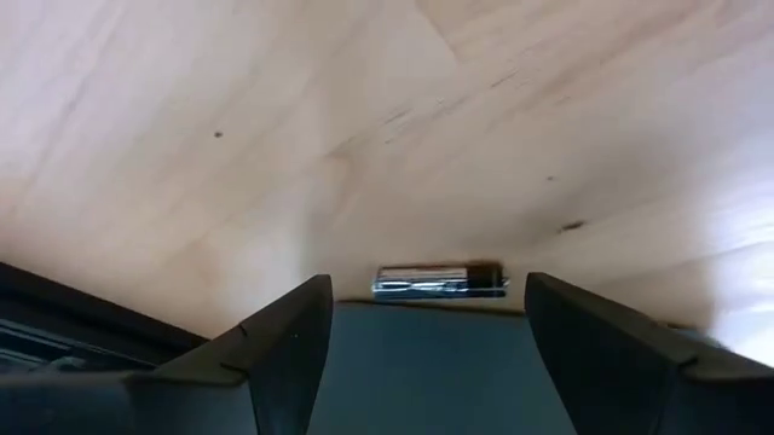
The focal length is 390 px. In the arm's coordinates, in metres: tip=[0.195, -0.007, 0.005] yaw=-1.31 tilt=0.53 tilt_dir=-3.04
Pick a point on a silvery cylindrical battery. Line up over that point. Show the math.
Silvery cylindrical battery: pixel (477, 279)
Going straight down, the gripper lands at: (429, 239)
Error right in the picture ≈ 0.017 m
Error up in the picture ≈ -0.014 m
Picture right, in the arm's axes = (cos(yaw), sin(yaw)) = (cos(-1.31), sin(-1.31)) = (0.258, -0.966)
Picture up, in the arm's axes = (-sin(yaw), cos(yaw)) = (0.966, 0.258)
Move = error right × picture right + error up × picture up = 0.017 × (0.258, -0.966) + (-0.014) × (0.966, 0.258) = (-0.009, -0.020) m
Goal = tip + move = (0.195, -0.007) + (-0.009, -0.020) = (0.186, -0.027) m
Distance to move = √((-0.009)² + (-0.020)²) = 0.022 m
Lined up already (within 0.02 m)? 0.022 ≥ 0.02, so no
